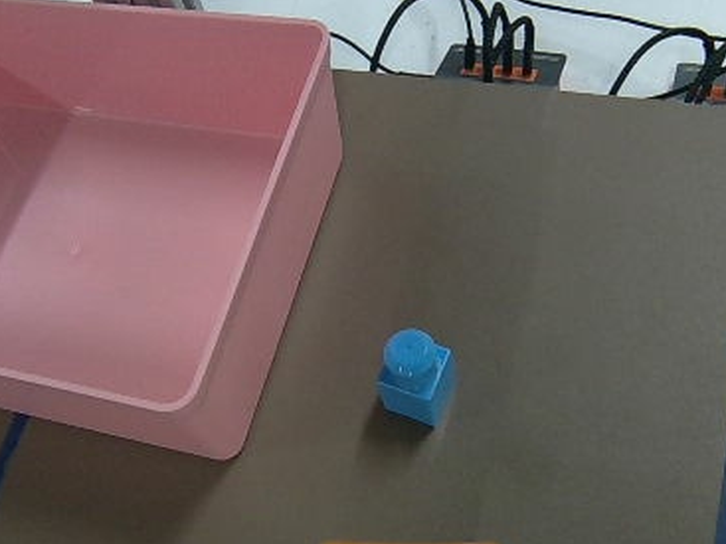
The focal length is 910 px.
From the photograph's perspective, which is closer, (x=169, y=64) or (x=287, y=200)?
(x=287, y=200)

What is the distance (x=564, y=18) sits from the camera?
770mm

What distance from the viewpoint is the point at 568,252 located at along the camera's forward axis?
21.25 inches

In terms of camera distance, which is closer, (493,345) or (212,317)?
(493,345)

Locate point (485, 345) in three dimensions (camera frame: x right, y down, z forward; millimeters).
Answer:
(69, 42, 518)

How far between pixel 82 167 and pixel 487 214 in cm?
28.0

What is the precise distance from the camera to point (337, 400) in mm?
514

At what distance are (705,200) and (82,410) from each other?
1.217ft

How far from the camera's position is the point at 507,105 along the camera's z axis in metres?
0.60

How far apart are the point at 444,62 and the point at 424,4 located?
0.10 meters

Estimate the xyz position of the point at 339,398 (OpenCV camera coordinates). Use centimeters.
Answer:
(-1.3, 7.2, 51.5)

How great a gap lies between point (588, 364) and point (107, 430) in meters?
0.27

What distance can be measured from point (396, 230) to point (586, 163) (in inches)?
4.85

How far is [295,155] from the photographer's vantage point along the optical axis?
0.50 metres

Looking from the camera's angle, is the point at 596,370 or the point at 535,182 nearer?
the point at 596,370

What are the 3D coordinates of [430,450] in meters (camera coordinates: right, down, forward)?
(0.036, 0.096, 0.491)

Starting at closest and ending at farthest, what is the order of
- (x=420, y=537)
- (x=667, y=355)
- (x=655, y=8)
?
(x=420, y=537) < (x=667, y=355) < (x=655, y=8)

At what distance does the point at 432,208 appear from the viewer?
0.57 m

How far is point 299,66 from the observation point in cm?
55.3

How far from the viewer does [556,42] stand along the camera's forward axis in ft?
2.49

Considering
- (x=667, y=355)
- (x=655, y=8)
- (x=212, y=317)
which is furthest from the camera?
(x=655, y=8)

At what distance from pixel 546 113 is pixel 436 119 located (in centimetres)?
7.0

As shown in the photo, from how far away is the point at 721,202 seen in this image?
0.54 metres
